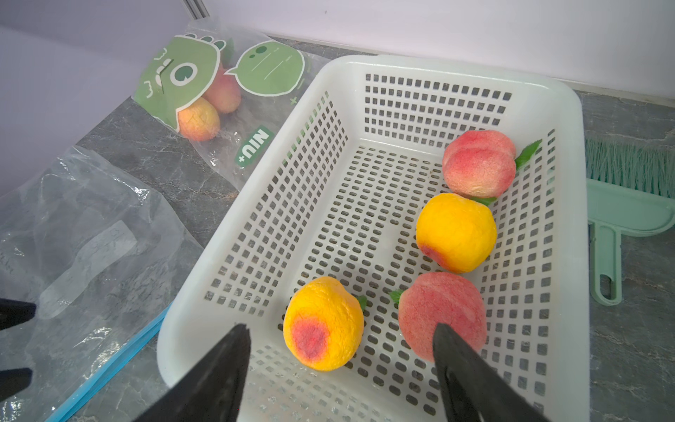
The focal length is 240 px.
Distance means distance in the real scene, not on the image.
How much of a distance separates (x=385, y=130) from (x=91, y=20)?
25.89 inches

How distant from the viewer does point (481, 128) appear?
0.907 ft

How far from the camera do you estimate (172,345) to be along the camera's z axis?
170 mm

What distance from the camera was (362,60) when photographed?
291 millimetres

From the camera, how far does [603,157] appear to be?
0.953ft

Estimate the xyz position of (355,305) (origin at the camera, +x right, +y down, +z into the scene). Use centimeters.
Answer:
(1.5, 8.4, 21.5)

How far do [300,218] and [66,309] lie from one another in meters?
0.342

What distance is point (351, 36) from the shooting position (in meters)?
0.493

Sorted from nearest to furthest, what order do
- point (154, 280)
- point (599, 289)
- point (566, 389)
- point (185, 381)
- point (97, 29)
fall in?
point (185, 381), point (566, 389), point (599, 289), point (154, 280), point (97, 29)

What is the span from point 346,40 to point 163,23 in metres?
0.481

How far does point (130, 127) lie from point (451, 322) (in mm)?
649

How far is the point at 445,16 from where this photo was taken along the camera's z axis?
15.13 inches

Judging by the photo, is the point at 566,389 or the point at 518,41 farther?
the point at 518,41

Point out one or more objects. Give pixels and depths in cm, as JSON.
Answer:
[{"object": "white basket", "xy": [189, 292], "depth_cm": 18.9}, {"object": "pink peach", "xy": [442, 314], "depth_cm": 18.1}, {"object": "yellow peach", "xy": [323, 323], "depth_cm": 19.2}]

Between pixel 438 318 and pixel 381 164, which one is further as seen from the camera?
pixel 381 164

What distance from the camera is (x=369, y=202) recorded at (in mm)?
317

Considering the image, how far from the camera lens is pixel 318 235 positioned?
1.007 feet

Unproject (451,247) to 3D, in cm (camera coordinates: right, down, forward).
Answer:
(10.2, 3.6, 21.5)
